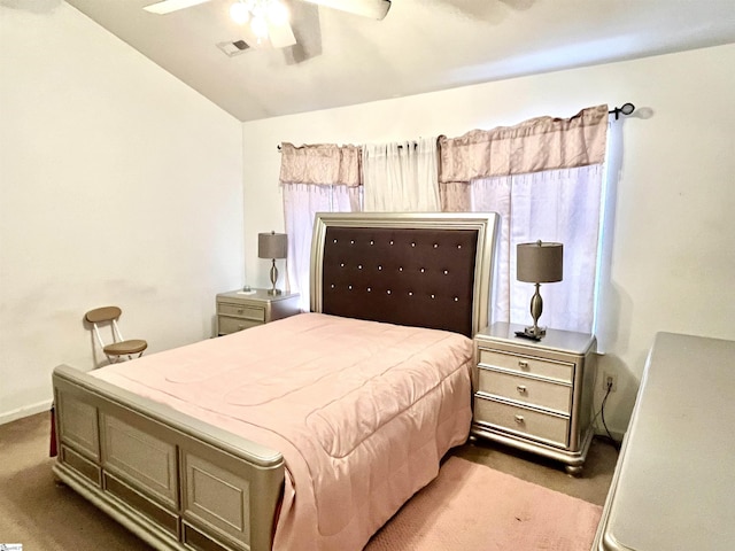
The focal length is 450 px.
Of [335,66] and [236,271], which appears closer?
[335,66]

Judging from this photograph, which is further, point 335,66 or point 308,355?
point 335,66

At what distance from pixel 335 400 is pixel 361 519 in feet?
1.56

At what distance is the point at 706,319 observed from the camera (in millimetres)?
2570

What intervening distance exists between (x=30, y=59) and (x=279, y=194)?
80.1 inches

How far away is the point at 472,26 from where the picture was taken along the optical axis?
8.57 ft

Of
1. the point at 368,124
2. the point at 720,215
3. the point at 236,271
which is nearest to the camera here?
the point at 720,215

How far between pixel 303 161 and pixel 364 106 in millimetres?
722

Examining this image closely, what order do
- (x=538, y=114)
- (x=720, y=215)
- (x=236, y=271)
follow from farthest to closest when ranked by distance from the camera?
(x=236, y=271), (x=538, y=114), (x=720, y=215)

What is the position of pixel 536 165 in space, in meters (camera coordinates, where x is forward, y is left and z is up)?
(2.92, -1.10, 0.71)

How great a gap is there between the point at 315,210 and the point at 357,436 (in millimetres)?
2604

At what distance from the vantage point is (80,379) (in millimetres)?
2078

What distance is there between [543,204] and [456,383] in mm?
1330

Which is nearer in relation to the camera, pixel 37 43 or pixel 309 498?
pixel 309 498

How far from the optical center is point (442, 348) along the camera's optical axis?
106 inches

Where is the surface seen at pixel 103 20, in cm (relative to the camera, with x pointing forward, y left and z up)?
(326, 191, 185)

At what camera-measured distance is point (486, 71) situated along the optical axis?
9.84ft

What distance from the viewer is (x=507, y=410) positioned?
8.87ft

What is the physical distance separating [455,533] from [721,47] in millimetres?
2853

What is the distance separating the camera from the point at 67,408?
7.23 ft

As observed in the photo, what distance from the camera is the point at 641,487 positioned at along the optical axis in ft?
3.09

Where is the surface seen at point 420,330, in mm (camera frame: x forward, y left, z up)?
(3096, -368, -376)

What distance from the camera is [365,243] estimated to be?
3.55m
